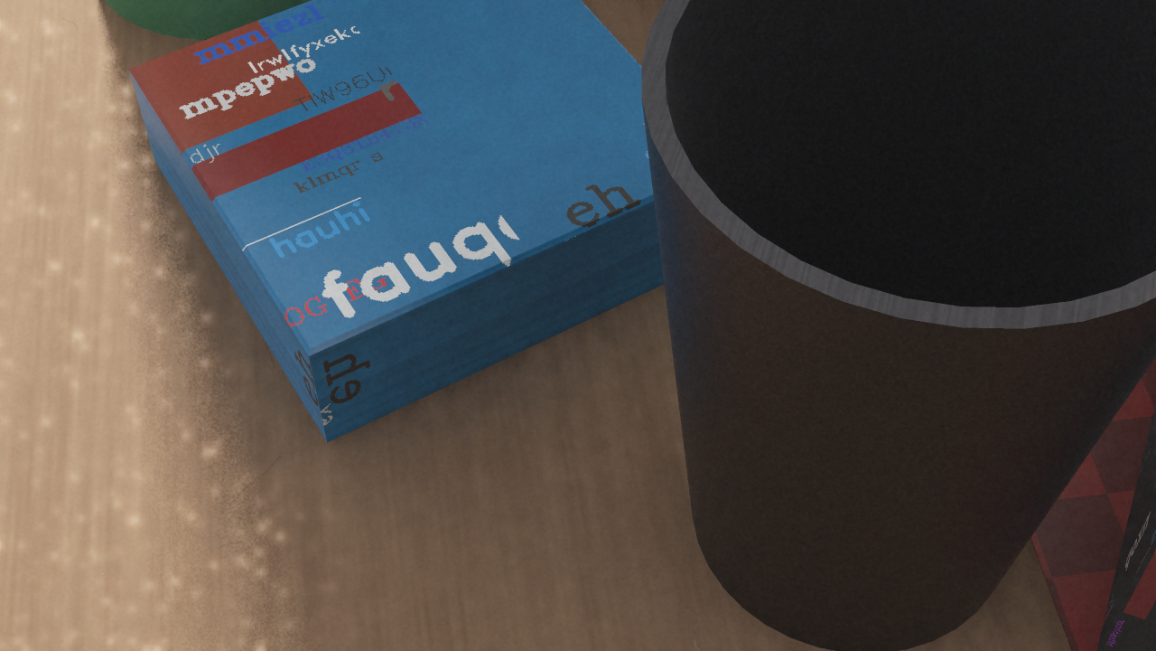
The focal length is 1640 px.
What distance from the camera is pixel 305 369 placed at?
27.7 cm

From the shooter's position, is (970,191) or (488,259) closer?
(970,191)

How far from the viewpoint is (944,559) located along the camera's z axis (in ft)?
0.767

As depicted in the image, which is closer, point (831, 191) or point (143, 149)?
point (831, 191)

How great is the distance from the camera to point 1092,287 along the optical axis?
24.2 cm

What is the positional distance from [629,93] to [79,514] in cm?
12.4

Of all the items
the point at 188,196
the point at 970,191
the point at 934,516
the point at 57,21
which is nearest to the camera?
the point at 934,516

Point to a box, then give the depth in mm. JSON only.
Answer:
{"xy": [410, 185], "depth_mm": 292}

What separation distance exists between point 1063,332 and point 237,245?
0.507 feet

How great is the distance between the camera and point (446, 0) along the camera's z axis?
323mm

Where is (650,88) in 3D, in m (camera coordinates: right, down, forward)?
(0.009, -0.029, 0.204)

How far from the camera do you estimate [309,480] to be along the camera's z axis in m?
0.285

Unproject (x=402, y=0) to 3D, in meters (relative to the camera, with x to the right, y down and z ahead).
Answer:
(-0.035, -0.064, 0.323)

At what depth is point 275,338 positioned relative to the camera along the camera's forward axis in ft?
0.954

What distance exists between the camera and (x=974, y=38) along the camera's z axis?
9.40 inches

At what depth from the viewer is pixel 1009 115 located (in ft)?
0.801

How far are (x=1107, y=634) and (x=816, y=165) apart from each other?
0.086 meters
